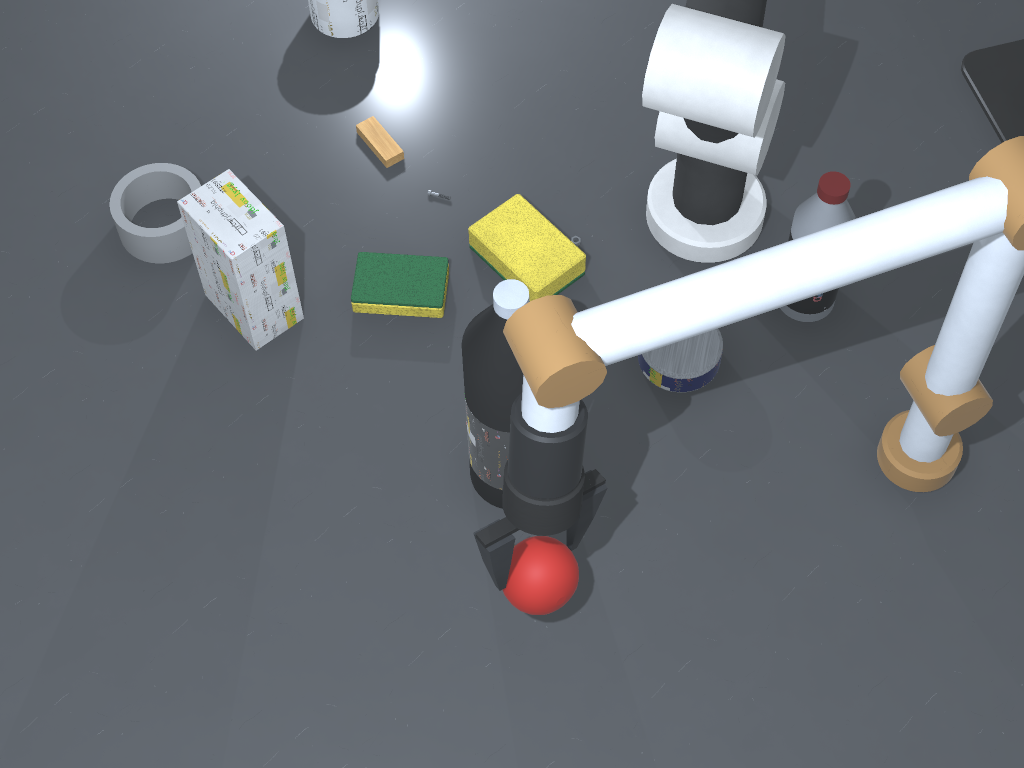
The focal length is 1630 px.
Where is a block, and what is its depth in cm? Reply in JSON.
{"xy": [380, 141], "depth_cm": 181.6}
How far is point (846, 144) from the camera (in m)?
1.82
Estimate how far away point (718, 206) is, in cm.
169.8
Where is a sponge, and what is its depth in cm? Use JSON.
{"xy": [400, 284], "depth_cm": 170.1}
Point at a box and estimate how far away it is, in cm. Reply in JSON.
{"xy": [242, 258], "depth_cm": 156.1}
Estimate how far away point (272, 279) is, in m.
1.62
